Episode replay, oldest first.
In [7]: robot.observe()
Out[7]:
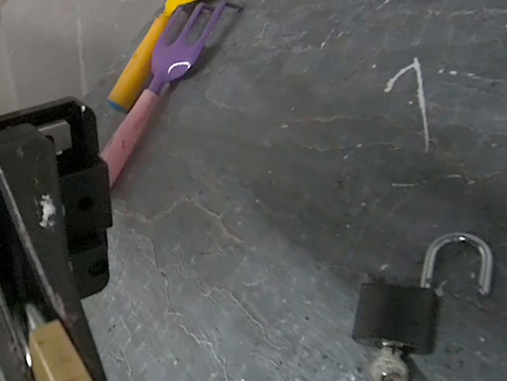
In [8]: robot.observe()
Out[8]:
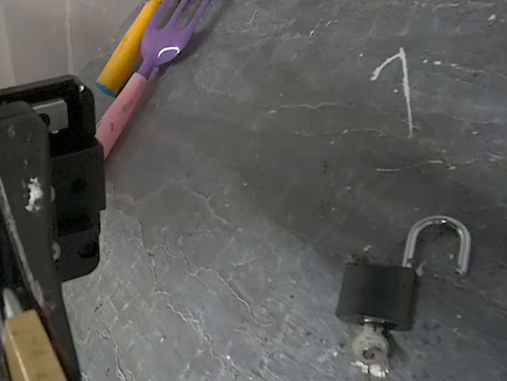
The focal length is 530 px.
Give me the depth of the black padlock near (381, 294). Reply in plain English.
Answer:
It's about 0.299m away.
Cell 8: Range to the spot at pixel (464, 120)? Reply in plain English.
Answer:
0.345m.
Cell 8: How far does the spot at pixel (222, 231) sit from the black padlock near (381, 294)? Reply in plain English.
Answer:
Just about 0.118m.
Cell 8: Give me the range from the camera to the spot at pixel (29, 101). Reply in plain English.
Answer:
Estimated at 0.168m.
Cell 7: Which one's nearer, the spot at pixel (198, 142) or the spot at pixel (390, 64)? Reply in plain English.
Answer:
That's the spot at pixel (390, 64).
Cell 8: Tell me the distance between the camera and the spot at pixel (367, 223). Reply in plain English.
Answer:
0.338m.
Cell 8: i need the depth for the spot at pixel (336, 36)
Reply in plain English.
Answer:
I'd estimate 0.430m.
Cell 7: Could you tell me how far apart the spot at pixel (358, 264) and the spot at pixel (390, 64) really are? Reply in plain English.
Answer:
Best guess: 0.135m.
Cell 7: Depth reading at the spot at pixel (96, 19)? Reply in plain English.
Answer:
0.686m, roughly.
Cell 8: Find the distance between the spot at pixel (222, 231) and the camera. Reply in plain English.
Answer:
Roughly 0.383m.
